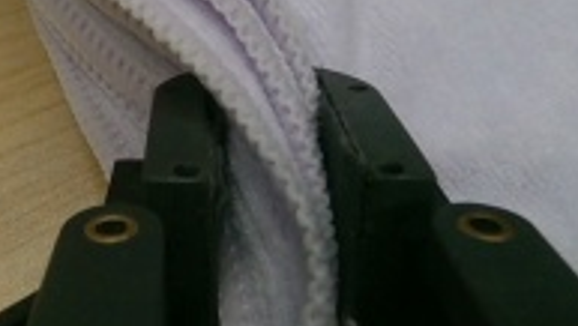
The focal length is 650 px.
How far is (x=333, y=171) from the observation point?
8.4 cm

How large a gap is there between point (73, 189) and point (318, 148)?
48mm

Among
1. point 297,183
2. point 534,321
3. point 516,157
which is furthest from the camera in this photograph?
point 516,157

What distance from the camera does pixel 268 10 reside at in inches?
3.67

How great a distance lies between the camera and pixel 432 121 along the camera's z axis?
0.10 meters

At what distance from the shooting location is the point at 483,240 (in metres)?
0.07

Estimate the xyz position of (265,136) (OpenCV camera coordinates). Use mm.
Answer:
(-3, -4, 84)

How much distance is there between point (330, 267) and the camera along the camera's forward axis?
8.3cm

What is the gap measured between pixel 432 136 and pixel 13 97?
0.07m

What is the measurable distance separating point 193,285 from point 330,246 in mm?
19

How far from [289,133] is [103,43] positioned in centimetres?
3.2

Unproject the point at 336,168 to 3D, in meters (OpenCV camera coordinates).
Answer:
(0.006, 0.001, 0.083)

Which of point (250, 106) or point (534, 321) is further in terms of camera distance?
point (250, 106)

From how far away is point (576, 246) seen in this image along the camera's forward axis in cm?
10.4

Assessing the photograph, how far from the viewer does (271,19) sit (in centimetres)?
9.3

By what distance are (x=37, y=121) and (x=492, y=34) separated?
8.2 centimetres

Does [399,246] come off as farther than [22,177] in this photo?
No

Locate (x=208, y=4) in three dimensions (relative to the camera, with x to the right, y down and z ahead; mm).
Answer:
(-11, -22, 90)

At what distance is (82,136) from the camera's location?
11.3 cm

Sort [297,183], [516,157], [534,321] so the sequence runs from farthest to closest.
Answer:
[516,157]
[297,183]
[534,321]

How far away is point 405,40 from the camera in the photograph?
106 mm

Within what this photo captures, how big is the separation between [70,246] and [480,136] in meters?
0.07

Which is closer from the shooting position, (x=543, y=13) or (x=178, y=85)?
(x=178, y=85)
